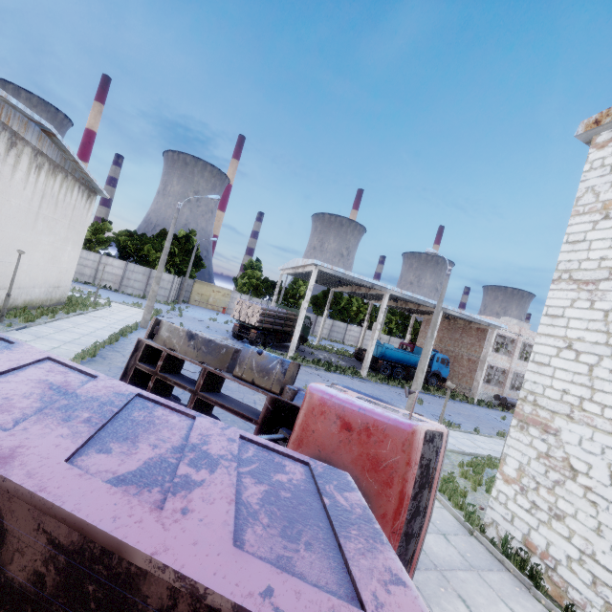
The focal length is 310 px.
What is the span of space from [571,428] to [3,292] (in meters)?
22.0

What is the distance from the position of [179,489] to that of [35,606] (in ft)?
9.82

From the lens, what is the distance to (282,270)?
3684 centimetres

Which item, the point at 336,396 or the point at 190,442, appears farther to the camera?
the point at 336,396

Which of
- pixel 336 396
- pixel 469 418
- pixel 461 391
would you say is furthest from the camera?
pixel 461 391

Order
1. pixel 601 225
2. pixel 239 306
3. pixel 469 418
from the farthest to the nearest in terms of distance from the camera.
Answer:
pixel 239 306 > pixel 469 418 > pixel 601 225

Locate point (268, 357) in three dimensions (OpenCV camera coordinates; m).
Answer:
(-0.94, 1.28, 7.63)

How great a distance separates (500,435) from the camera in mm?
19250

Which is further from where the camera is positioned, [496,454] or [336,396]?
[496,454]

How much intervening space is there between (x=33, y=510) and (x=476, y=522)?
9.57 metres

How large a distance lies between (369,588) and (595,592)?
26.1ft

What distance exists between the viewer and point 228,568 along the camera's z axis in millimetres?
1405

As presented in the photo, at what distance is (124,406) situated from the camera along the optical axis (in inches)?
106

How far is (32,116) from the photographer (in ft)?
40.2

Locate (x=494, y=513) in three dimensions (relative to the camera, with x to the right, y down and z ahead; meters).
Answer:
(4.92, 5.39, 7.97)

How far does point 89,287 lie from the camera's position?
109ft

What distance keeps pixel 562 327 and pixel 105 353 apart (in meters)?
16.5

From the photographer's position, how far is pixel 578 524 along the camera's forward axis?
6383mm

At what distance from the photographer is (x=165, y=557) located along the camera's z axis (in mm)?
1373

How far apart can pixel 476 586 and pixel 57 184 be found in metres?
23.0

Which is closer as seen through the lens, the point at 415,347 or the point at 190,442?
the point at 190,442

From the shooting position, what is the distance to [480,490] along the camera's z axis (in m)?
10.7

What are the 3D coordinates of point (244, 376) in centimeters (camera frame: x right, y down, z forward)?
(-155, 177, 770)
